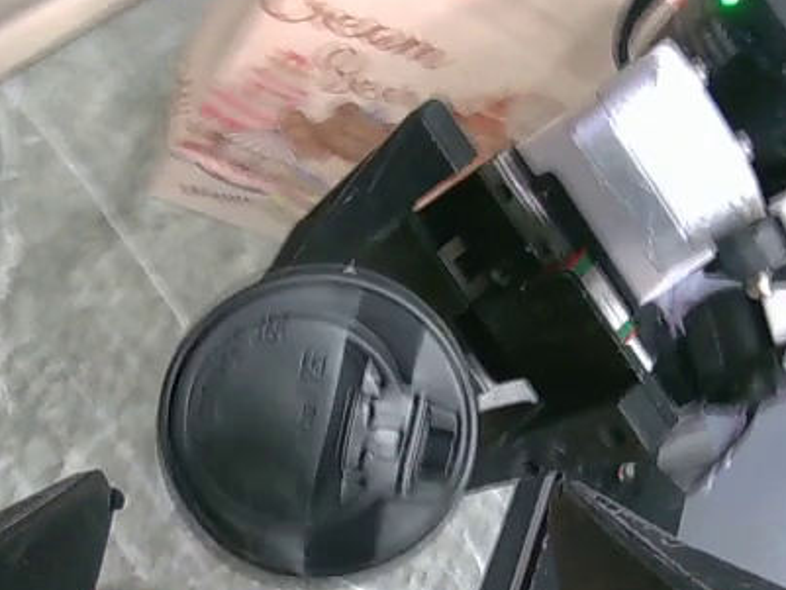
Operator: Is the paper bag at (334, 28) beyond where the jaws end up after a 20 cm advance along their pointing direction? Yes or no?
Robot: yes
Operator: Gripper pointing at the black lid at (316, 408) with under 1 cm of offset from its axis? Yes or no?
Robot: no
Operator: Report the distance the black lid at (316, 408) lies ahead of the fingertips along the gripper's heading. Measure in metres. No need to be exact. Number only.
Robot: 0.05
